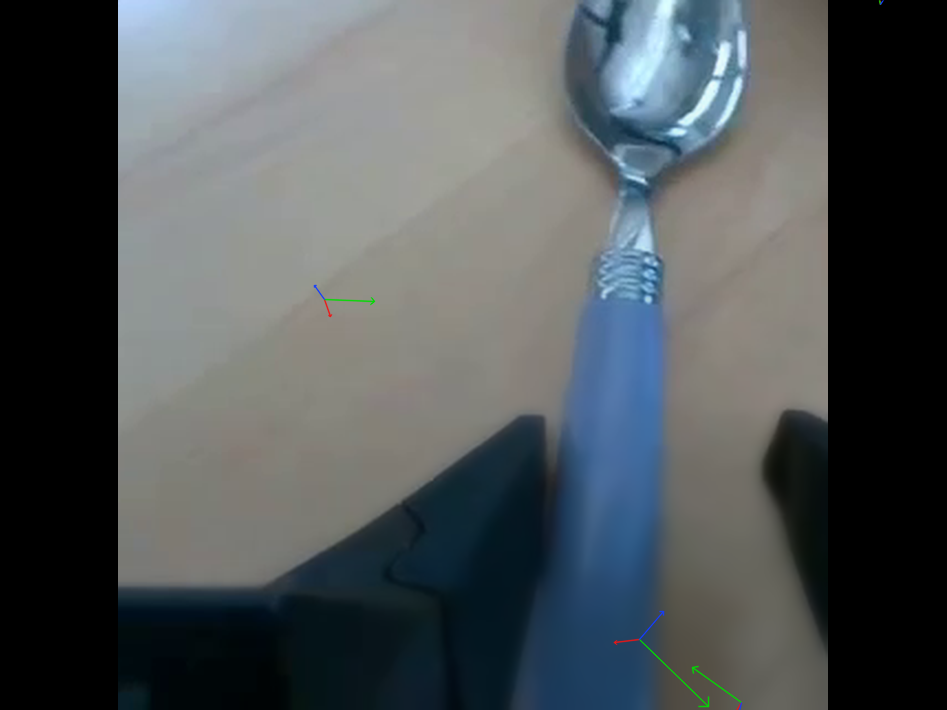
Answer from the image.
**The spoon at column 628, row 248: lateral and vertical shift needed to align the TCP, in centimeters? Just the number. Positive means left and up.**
(0.2, 2.5)

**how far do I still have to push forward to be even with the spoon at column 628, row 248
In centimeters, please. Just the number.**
2.3

